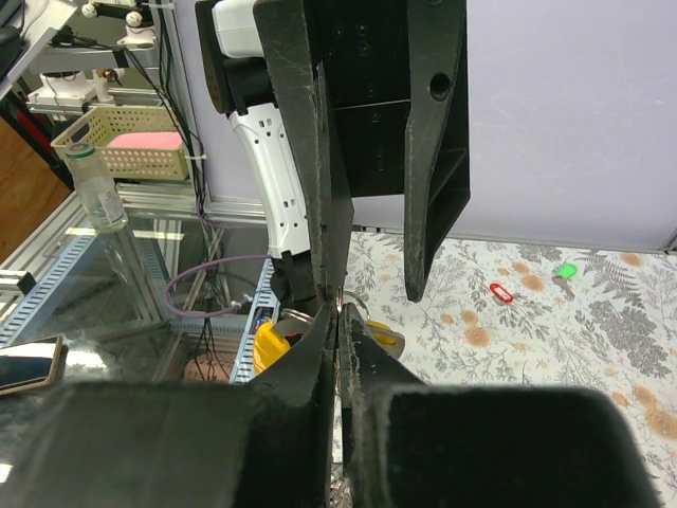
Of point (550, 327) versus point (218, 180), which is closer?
point (550, 327)

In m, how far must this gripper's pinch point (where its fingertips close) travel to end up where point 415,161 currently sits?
0.062

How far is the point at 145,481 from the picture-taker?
0.098 ft

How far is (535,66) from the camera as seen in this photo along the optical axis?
2.217ft

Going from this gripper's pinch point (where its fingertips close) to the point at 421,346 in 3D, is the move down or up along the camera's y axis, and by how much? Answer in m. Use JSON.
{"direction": "down", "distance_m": 0.116}

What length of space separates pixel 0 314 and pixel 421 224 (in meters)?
0.761

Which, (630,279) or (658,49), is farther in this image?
(630,279)

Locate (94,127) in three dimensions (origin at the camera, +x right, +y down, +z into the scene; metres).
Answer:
(-0.621, -0.329, 1.027)

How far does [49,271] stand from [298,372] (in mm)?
813

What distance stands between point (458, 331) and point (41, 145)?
1.561 meters

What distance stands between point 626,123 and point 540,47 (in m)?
0.224

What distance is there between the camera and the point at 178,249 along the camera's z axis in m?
0.787

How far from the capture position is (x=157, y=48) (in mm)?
675

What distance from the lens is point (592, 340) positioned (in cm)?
65.9

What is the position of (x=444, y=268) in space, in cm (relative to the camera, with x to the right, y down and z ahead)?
(19.0, 1.8, 77.0)

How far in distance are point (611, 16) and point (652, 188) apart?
0.359 metres

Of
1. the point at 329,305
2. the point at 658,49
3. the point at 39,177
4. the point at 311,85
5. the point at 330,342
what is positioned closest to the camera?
the point at 330,342

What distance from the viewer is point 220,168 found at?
85.0cm

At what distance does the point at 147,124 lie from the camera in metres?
1.084

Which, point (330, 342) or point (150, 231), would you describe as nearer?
point (330, 342)

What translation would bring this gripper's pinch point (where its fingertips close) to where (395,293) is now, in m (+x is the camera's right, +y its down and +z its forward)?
(0.092, 0.042, 0.567)

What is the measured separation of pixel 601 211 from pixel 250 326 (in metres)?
0.741

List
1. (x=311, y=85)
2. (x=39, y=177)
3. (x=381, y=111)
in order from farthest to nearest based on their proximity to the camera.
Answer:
(x=39, y=177) → (x=381, y=111) → (x=311, y=85)

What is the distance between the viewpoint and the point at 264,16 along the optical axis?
0.524 ft

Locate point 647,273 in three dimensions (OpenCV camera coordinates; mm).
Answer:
(584, 28, 782)

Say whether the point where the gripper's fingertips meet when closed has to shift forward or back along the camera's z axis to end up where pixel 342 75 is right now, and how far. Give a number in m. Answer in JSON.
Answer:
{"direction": "forward", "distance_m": 0.030}

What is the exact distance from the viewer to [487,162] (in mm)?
799
